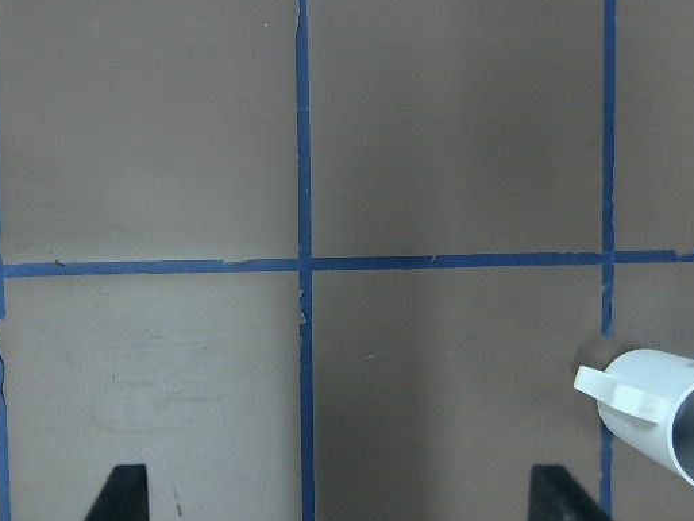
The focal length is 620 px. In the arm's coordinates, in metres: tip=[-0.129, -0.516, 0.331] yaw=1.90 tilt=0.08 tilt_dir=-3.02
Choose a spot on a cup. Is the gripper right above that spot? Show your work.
Cup: at (652, 394)
Going straight down, the gripper lands at: (295, 316)
Error right in the image ~ 0.236 m
Error up in the image ~ -0.046 m
Image right, in the arm's axes = (cos(yaw), sin(yaw)) = (cos(1.90), sin(1.90)) = (-0.323, 0.946)
Image up, in the arm's axes = (-sin(yaw), cos(yaw)) = (-0.946, -0.323)
Move = error right * image right + error up * image up = 0.236 * (-0.323, 0.946) + (-0.046) * (-0.946, -0.323) = (-0.033, 0.238) m
New position = tip + move = (-0.129, -0.516) + (-0.033, 0.238) = (-0.162, -0.278) m
Distance to move = sqrt((-0.033)**2 + 0.238**2) = 0.240 m
Lined up (within 0.02 m)? 0.240 >= 0.02, so no
